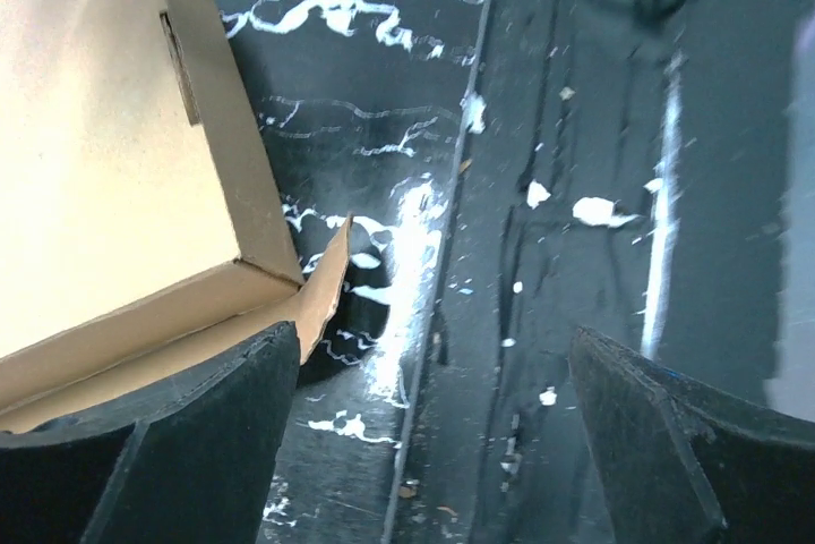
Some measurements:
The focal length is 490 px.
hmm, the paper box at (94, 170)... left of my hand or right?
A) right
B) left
B
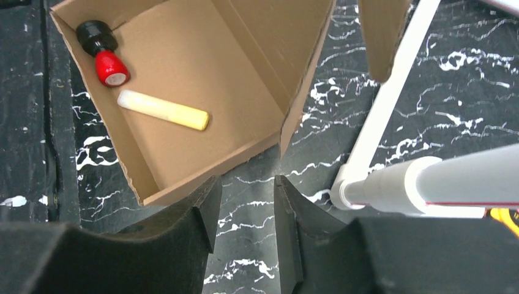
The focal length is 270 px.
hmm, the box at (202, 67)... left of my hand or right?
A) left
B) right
A
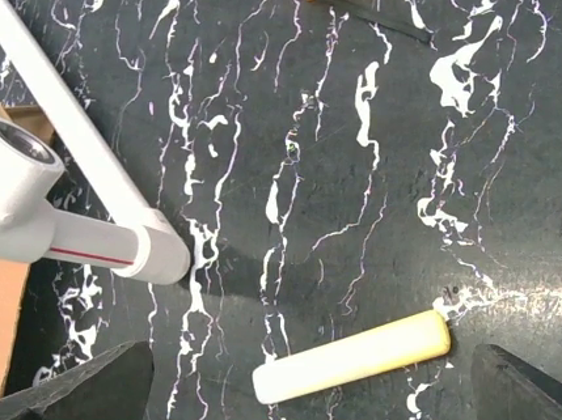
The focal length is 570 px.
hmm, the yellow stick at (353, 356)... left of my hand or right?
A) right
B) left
A
